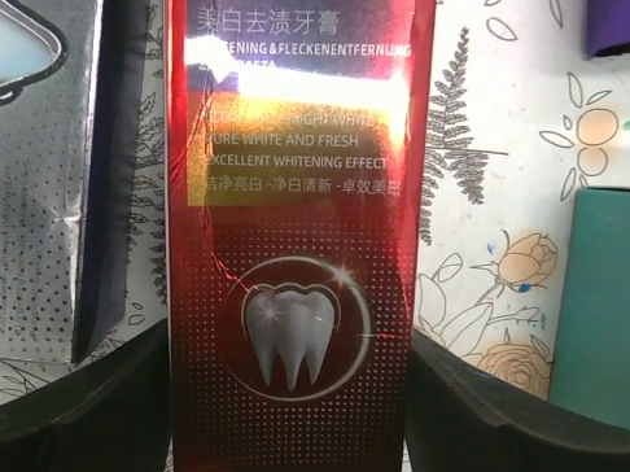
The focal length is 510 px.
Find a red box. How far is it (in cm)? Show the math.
Pixel: (298, 77)
Endpoints: (169, 239), (416, 239)
Span in the image = 416 - 169 = 247 px
Actual span ~ 5.3 cm
Distance = focal length * actual span / span in the image = 510 * 5.3 / 247 = 10.9 cm
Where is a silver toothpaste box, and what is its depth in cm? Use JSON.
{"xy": [13, 53], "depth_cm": 9.9}
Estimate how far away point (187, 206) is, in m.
0.106
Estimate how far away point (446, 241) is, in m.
0.154
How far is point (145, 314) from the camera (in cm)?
15.2
